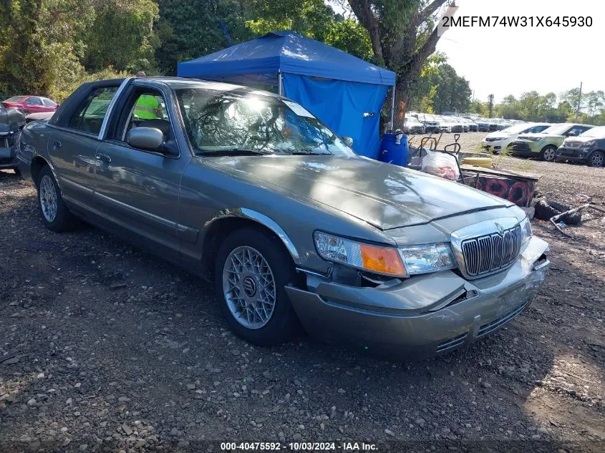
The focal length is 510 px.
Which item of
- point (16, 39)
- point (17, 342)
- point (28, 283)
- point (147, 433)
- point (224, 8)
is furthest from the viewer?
point (224, 8)

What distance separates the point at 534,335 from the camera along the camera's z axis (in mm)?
3670

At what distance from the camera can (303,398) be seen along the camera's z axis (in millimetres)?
2814

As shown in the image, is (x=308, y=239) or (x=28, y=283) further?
(x=28, y=283)

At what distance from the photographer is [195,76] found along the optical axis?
997 centimetres

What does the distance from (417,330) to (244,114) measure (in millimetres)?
2332

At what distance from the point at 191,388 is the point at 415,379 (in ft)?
4.33

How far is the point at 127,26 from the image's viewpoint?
33.8 metres

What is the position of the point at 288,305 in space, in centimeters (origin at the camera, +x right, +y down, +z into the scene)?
(-8, 46, 297)

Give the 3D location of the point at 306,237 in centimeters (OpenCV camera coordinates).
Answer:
(2, 6, 282)

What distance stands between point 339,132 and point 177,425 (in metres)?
7.72

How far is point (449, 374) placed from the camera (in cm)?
312

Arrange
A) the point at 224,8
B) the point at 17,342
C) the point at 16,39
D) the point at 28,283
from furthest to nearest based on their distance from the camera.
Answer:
the point at 224,8, the point at 16,39, the point at 28,283, the point at 17,342

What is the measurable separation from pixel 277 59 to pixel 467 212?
6029 mm

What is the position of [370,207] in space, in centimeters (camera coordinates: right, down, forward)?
(39, -11, 294)

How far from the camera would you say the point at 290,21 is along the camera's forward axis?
13.0 metres

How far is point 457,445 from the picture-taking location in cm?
250

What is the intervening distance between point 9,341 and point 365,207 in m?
2.41

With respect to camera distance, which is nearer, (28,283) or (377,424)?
(377,424)

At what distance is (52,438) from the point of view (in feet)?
7.84

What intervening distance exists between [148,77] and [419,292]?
10.4 feet

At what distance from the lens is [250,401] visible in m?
2.76

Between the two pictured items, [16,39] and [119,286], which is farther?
[16,39]
